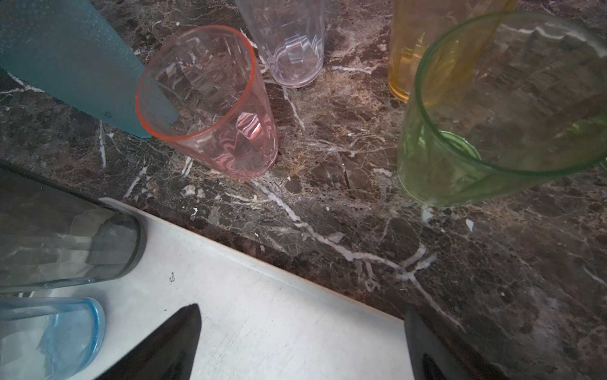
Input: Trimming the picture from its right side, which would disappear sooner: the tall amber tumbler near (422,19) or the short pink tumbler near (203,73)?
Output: the tall amber tumbler
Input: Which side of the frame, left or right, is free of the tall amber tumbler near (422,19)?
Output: left
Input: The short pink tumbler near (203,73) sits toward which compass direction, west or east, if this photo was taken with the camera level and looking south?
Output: east
